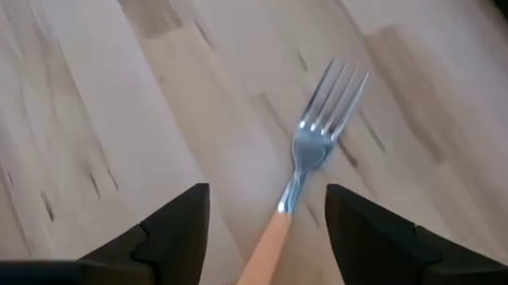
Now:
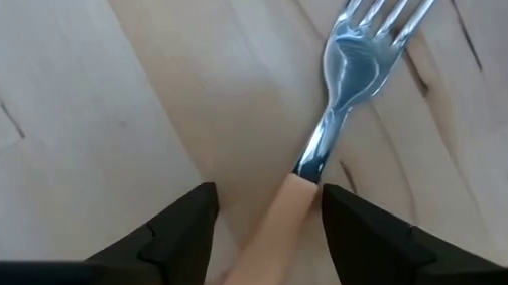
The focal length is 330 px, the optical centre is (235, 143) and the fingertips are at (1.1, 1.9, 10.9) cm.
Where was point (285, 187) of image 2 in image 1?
[274, 217]
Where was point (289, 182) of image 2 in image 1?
[276, 214]
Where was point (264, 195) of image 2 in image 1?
[259, 228]
